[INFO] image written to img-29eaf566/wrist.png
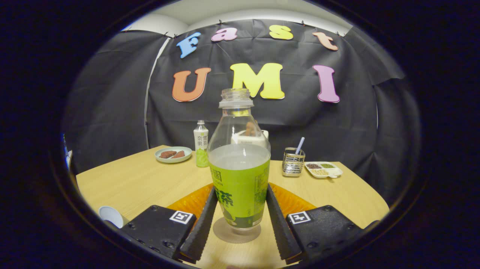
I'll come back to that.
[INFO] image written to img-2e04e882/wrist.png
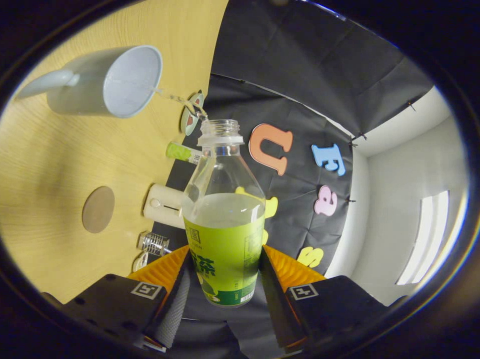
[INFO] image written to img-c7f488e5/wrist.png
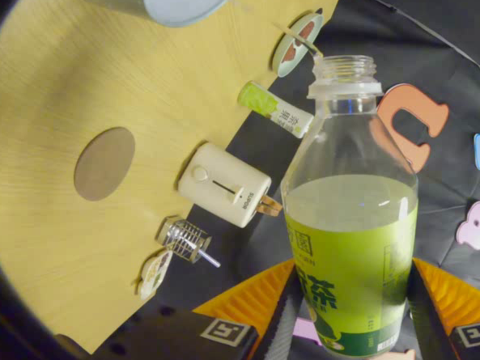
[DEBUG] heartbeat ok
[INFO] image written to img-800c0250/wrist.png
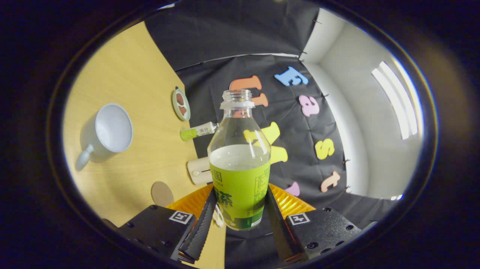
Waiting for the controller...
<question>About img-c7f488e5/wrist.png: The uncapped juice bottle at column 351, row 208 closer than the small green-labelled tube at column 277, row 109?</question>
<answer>yep</answer>
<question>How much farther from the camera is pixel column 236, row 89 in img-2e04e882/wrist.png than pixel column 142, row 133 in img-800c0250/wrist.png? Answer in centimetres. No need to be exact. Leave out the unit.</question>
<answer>63</answer>
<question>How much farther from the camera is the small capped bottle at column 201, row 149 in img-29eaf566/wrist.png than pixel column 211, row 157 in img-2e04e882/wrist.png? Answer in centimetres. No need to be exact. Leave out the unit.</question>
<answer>37</answer>
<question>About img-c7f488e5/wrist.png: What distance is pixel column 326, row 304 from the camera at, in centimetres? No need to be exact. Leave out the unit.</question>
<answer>11</answer>
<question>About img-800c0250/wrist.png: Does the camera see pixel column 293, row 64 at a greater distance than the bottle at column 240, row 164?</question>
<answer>yep</answer>
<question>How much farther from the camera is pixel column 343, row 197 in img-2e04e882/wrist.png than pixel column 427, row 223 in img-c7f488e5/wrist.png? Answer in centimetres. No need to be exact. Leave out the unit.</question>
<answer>33</answer>
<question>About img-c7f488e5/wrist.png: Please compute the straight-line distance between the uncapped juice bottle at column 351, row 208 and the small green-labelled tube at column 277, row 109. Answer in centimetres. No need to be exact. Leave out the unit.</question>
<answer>49</answer>
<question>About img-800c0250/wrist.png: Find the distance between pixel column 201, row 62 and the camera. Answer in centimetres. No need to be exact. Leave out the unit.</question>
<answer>85</answer>
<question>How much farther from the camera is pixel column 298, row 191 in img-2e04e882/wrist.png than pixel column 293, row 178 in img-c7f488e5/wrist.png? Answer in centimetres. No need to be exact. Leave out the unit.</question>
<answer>88</answer>
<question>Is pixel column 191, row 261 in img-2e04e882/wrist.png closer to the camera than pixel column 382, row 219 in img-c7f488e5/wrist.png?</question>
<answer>nope</answer>
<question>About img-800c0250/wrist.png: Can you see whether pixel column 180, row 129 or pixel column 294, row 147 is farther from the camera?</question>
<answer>pixel column 294, row 147</answer>
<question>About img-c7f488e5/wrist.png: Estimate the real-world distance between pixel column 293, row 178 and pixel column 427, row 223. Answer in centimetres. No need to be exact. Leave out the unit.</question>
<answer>95</answer>
